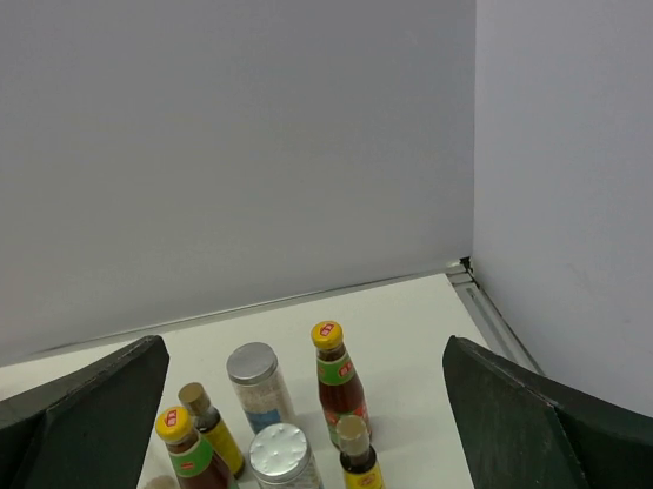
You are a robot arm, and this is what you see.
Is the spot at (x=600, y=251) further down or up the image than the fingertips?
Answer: up
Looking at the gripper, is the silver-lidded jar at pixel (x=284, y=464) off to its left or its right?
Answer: left
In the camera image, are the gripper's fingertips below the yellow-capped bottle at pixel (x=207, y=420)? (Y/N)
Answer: N
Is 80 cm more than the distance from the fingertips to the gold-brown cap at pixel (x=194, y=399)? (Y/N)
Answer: Y
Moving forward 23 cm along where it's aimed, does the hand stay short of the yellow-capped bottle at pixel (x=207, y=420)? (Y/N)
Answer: N
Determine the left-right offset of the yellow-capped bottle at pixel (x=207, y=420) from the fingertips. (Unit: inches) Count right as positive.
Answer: -4.1
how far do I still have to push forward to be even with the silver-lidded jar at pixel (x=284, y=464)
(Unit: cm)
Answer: 6.4
